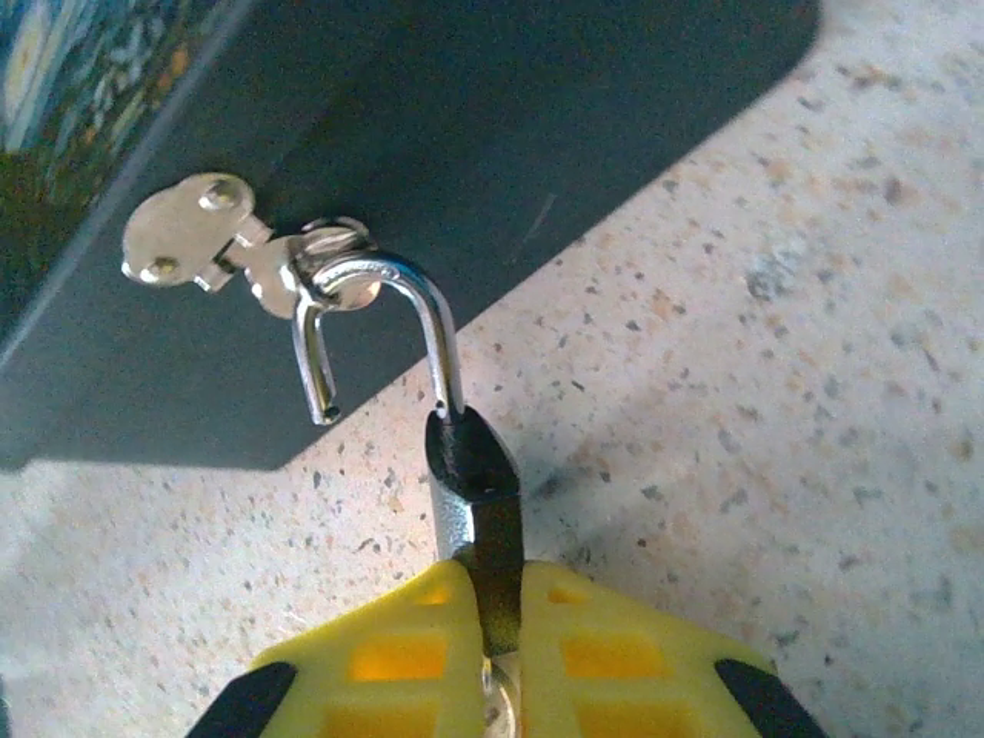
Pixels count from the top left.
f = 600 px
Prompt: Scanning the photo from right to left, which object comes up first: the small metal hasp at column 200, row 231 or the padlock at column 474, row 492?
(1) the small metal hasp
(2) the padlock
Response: (2) the padlock

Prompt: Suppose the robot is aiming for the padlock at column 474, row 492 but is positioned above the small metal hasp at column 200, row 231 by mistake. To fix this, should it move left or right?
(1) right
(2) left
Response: (1) right

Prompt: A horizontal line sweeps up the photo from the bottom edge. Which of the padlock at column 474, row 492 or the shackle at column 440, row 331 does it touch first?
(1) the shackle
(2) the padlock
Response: (2) the padlock

